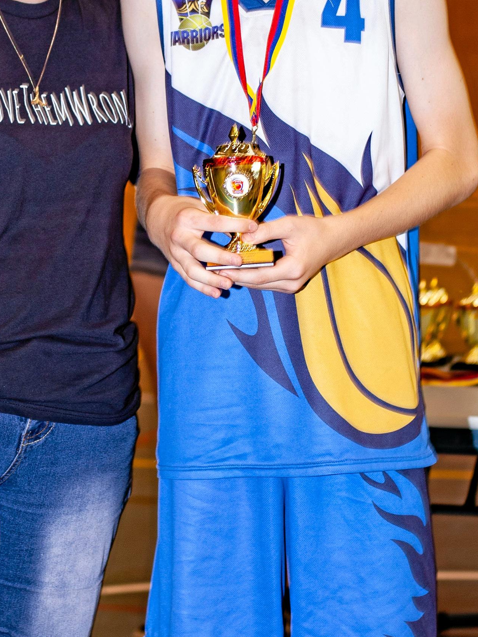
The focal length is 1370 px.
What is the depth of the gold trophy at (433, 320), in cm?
339.6
